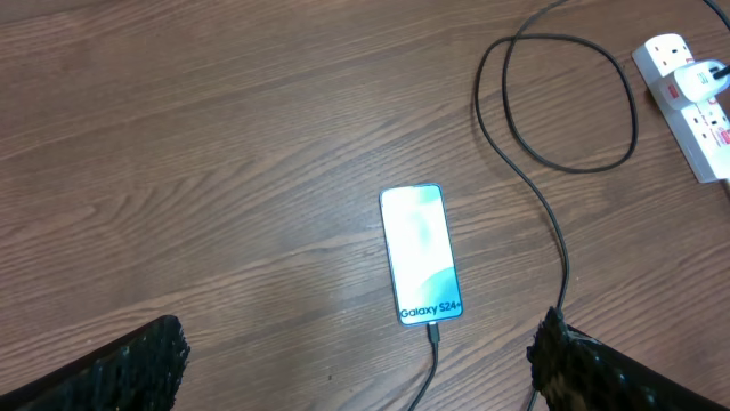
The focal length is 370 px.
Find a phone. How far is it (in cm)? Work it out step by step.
Pixel: (427, 290)
Edge pixels: (410, 186), (431, 320)
Span in the image = sqrt((431 - 410)^2 + (320 - 186)^2) = 136 px
Physical span: about 15.7 cm
Depth = focal length * physical span / span in the image = 370 * 15.7 / 136 = 42.7 cm
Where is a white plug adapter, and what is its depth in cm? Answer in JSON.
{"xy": [698, 123], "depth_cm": 47.8}
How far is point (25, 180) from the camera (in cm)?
41.9
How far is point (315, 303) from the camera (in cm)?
42.1
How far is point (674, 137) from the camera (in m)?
0.50
